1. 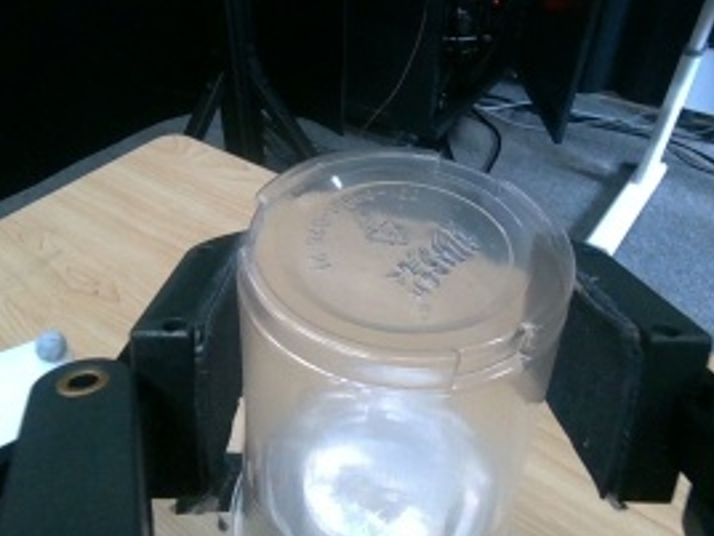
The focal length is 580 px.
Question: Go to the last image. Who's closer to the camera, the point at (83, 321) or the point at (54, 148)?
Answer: The point at (83, 321)

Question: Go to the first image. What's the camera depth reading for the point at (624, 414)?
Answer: Approximately 7.6cm

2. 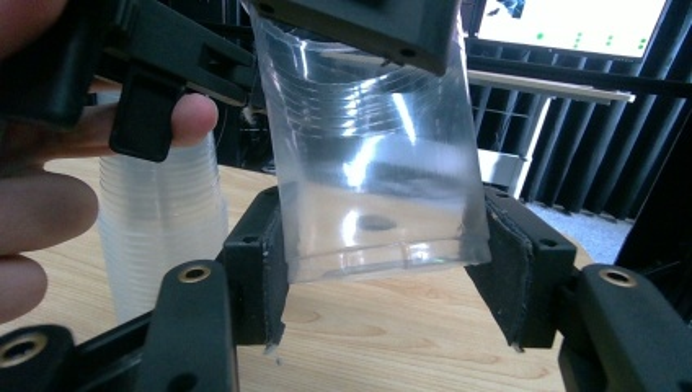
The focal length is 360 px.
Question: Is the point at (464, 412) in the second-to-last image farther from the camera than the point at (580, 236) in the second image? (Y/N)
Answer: N

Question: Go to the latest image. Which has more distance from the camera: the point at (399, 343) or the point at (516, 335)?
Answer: The point at (399, 343)

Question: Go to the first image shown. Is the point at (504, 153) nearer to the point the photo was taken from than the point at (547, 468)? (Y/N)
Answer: N

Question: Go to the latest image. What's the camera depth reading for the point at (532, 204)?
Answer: Approximately 211.5cm

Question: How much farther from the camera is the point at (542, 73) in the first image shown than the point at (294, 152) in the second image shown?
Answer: 163.0cm

